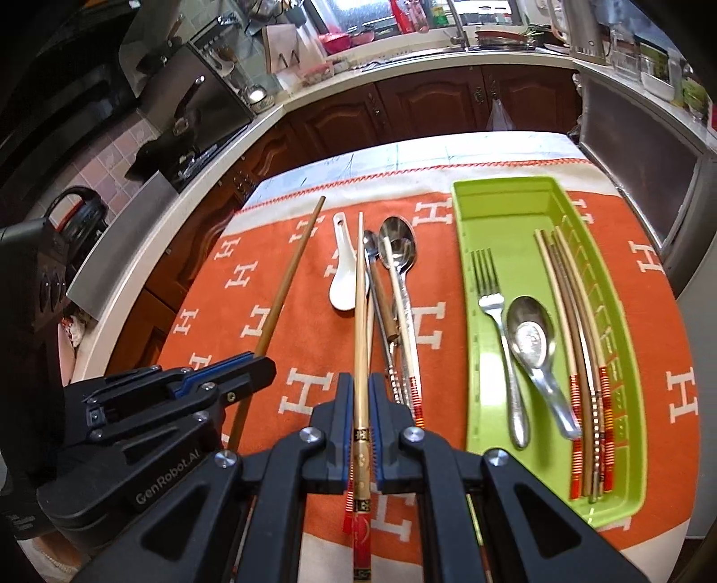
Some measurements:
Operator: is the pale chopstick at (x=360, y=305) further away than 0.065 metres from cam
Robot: Yep
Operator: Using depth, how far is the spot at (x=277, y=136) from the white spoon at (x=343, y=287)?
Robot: Approx. 0.822 metres
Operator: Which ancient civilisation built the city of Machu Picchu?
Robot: Machu Picchu was built by the Inca civilisation.
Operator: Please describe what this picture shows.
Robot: A black robotic gripper is positioned over a kitchen table with an orange and white patterned cloth, on which chopsticks, spoons and a green tray of utensils are laid out.
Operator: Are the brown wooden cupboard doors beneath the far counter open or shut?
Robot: They are shut.
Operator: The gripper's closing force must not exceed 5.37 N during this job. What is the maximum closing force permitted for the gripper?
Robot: 5.37 N
